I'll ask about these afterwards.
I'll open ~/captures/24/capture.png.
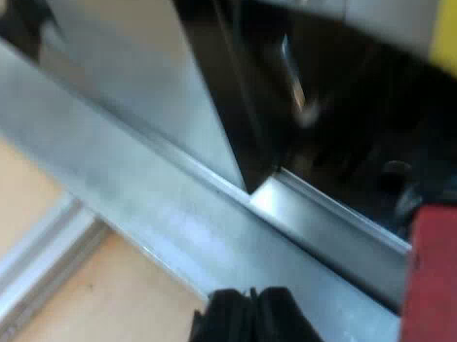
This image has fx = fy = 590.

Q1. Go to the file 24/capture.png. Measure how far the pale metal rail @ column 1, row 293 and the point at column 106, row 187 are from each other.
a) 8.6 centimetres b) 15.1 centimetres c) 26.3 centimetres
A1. a) 8.6 centimetres

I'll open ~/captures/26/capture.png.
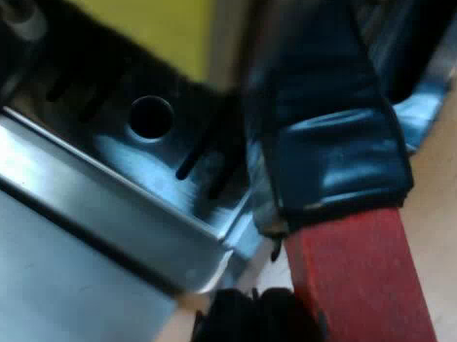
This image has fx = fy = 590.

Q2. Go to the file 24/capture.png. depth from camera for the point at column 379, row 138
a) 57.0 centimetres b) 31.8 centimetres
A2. b) 31.8 centimetres

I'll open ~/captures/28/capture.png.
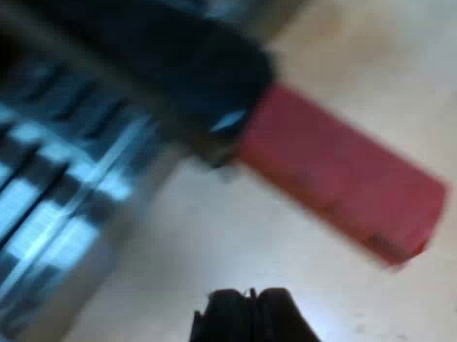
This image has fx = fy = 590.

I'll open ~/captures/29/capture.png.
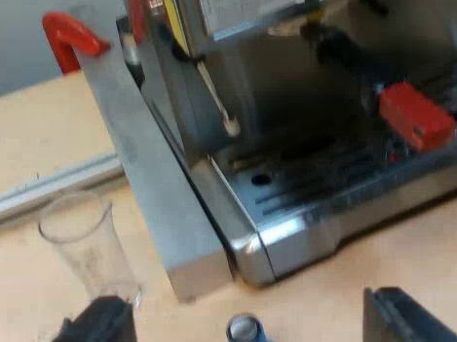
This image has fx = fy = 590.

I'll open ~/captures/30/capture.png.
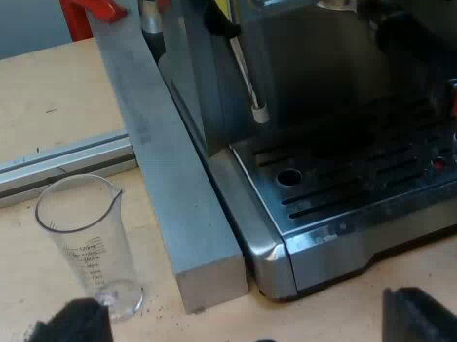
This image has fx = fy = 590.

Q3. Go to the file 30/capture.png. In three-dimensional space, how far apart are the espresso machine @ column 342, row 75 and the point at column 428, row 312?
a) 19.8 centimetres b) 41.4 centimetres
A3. b) 41.4 centimetres

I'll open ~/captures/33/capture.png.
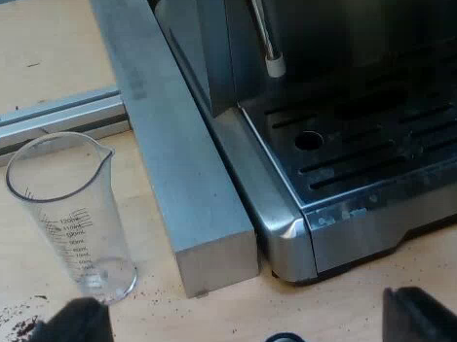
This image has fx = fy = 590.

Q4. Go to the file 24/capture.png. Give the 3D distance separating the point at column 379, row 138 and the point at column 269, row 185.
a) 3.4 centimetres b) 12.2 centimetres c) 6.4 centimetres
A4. c) 6.4 centimetres

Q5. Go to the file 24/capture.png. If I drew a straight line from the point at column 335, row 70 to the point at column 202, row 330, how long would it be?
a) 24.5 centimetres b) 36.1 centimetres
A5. a) 24.5 centimetres

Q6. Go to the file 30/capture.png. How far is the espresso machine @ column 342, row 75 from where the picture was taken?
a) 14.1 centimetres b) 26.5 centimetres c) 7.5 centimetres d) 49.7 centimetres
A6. d) 49.7 centimetres

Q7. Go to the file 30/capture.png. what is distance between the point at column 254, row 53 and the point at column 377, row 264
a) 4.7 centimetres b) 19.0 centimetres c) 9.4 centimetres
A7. b) 19.0 centimetres

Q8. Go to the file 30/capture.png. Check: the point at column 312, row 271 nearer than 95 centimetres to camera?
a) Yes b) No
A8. a) Yes

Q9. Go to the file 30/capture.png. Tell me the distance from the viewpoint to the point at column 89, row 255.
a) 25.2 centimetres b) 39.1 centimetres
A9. b) 39.1 centimetres

